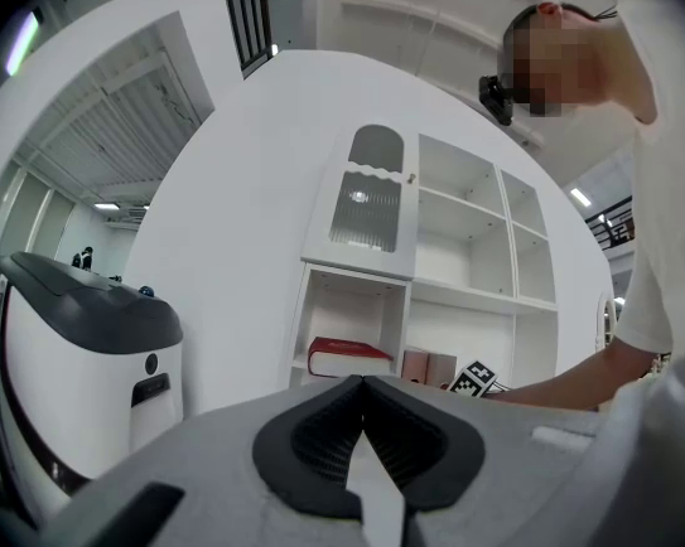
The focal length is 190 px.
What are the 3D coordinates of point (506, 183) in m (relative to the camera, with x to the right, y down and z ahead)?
(0.797, -0.463, 0.697)

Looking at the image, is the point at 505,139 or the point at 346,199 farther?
the point at 505,139

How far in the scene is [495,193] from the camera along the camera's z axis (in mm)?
643

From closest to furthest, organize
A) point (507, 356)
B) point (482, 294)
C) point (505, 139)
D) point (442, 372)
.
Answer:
point (442, 372), point (482, 294), point (507, 356), point (505, 139)

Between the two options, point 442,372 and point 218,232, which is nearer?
point 442,372

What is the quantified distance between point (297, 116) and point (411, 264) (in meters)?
1.155

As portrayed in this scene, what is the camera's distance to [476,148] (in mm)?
1023

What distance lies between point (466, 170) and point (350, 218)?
27.57 inches

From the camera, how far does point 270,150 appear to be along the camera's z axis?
88.9cm

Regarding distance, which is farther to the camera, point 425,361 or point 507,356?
point 507,356

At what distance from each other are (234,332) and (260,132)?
41.88 inches

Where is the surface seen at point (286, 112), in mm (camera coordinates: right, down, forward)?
(-367, -1007, 987)

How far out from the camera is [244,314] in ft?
2.244

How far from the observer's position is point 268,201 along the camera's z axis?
0.806 metres

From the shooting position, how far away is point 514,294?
49.6cm

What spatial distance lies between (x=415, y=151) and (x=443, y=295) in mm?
530

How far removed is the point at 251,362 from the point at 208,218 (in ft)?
2.159

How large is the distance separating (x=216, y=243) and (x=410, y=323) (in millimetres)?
877

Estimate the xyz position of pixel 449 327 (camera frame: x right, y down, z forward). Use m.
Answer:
(0.447, 0.225, 0.704)

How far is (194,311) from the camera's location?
0.678m

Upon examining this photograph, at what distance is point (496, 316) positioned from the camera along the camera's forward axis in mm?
721

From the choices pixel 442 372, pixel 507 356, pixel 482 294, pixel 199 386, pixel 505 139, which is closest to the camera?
pixel 442 372

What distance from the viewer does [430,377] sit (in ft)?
1.325
